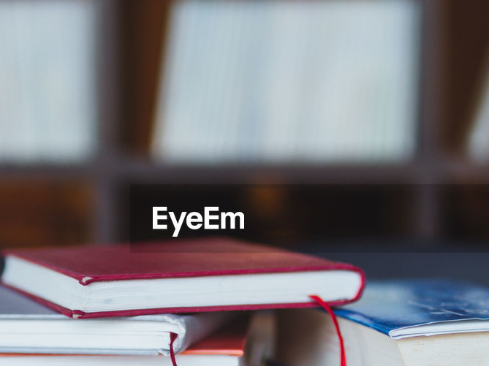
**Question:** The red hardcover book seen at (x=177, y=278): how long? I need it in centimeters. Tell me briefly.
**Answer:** 18.8 cm.

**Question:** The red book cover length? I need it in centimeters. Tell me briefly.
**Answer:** About 19.9 cm, I think.

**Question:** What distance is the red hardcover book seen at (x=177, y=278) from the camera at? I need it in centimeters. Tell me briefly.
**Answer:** Estimated at 59.4 cm.

